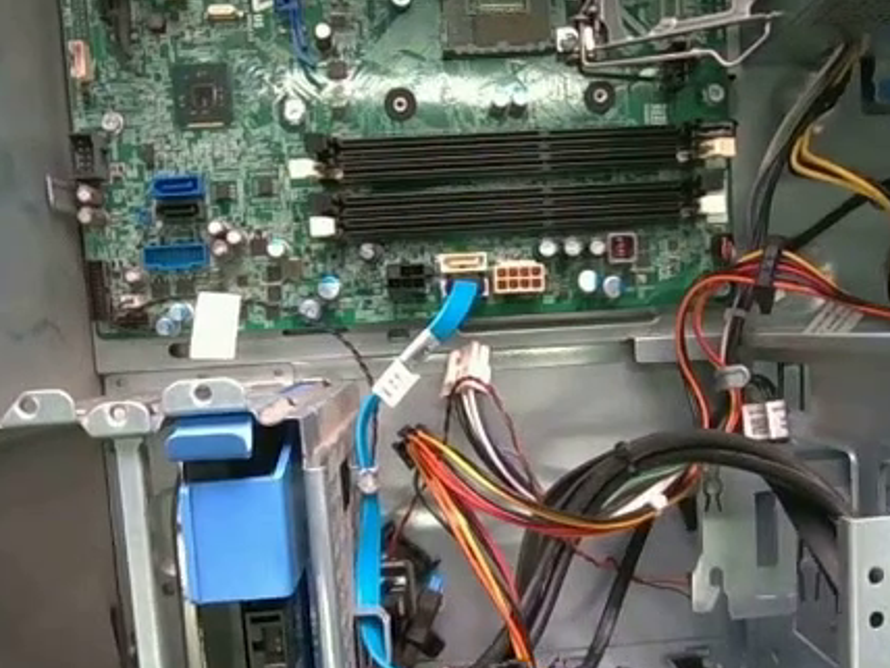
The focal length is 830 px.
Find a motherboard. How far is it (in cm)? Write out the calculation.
Location: (339, 113)
Edges: (73, 117), (727, 95)
Size in pixels = sqrt((727 - 73)**2 + (117 - 95)**2) = 654 px
Physical size ~ 24.8 cm
Depth = focal length * physical size / size in pixels = 830 * 24.8 / 654 = 31.5 cm
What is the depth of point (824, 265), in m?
0.335
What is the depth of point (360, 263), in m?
0.314
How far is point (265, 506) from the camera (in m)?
0.179
